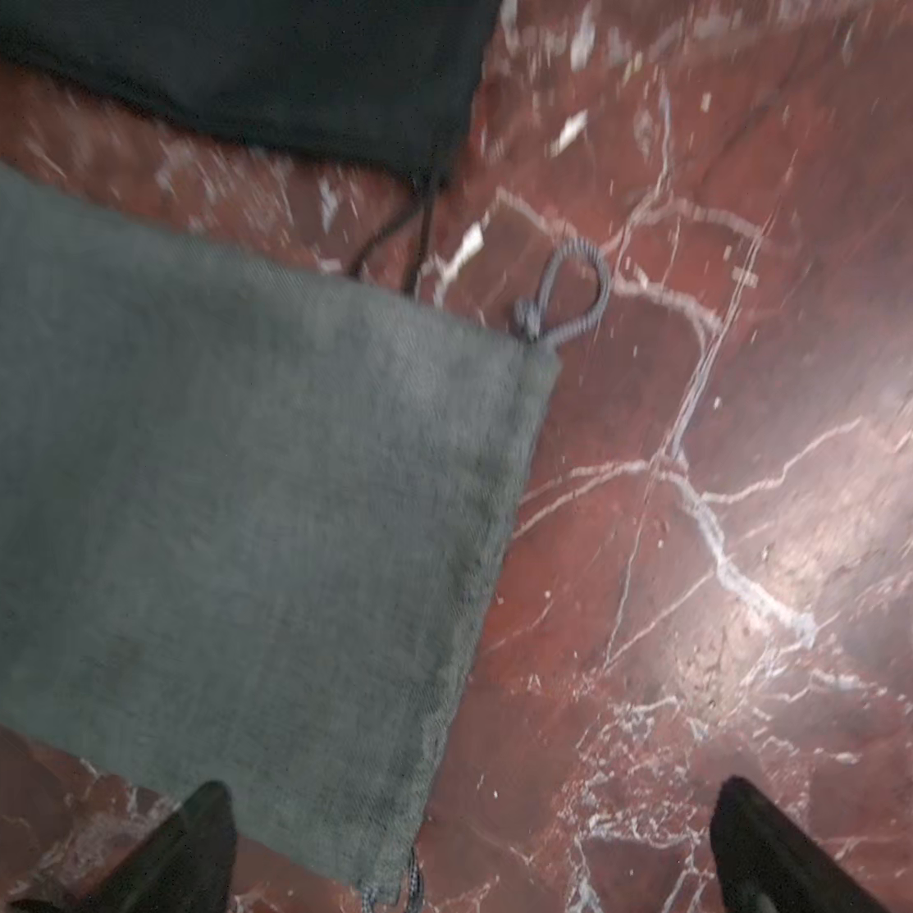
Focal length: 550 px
How far forward until the jaws are level with the grey cloth pouch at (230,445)? -> Roughly 0.144 m
Sideways adjustment for the grey cloth pouch? -> 0.097 m to the left
